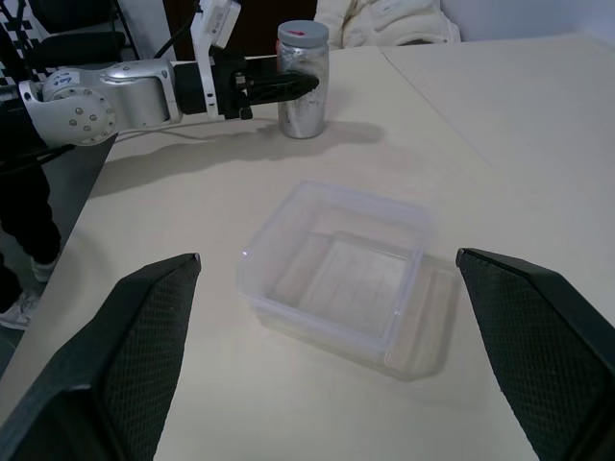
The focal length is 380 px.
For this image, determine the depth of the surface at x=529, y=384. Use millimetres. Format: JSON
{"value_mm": 73}
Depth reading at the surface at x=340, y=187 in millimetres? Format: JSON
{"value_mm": 373}
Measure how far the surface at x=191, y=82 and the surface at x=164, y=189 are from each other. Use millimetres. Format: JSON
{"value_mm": 108}
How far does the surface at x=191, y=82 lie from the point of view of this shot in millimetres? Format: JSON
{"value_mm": 363}
